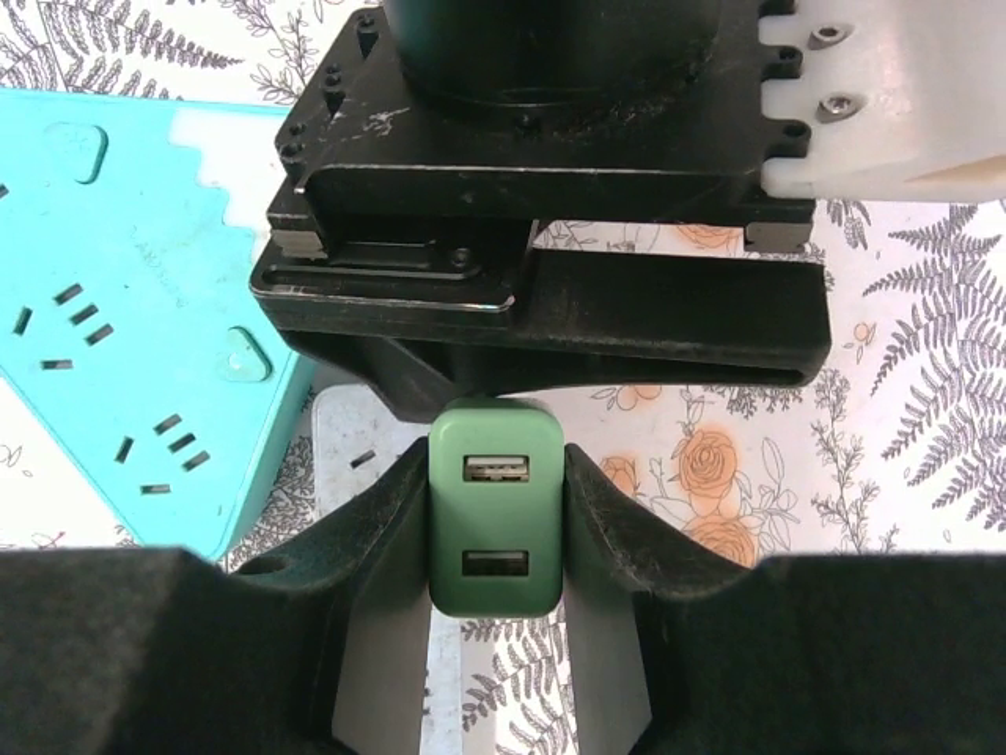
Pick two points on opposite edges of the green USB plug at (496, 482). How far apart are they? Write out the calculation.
Real span ≈ 3.8 cm
Edges: (496, 400), (496, 615)
Span in pixels = 615 - 400 = 215 px
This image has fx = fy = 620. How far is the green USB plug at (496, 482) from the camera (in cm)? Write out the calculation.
Depth = focal length · real span / span in pixels = 620 · 3.8 / 215 = 11.0 cm
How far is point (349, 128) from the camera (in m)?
0.103
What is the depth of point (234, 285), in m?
0.164
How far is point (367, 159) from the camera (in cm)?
9.8
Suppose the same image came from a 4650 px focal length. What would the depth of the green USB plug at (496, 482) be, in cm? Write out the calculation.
Depth = focal length · real span / span in pixels = 4650 · 3.8 / 215 = 82.2 cm
